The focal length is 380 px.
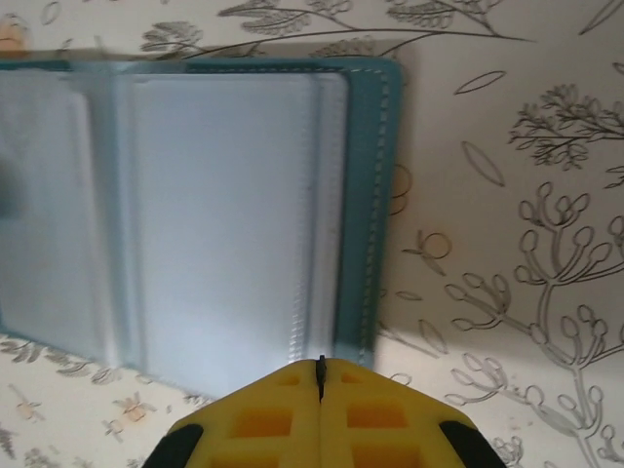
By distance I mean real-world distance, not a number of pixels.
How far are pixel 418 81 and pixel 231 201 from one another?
0.188 ft

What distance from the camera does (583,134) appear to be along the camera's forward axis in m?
0.083

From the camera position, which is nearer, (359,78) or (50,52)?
(359,78)

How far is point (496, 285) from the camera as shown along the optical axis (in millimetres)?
96

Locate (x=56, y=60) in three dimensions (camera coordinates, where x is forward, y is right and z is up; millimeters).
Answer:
(121, -83, 55)

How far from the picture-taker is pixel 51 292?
13.3 centimetres

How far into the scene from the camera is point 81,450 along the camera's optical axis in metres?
0.163

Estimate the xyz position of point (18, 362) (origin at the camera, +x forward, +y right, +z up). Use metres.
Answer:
(0.163, -0.128, -0.056)

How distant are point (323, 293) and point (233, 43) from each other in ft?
0.240

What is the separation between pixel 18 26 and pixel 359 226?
0.129 meters

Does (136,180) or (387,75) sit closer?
(387,75)

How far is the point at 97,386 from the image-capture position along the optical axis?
0.494 feet

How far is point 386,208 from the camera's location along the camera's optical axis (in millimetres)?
97

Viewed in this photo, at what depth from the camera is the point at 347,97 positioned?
9.1 centimetres

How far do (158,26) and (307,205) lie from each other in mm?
68

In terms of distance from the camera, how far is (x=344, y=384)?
0.076 metres

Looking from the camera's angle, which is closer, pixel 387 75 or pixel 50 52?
pixel 387 75
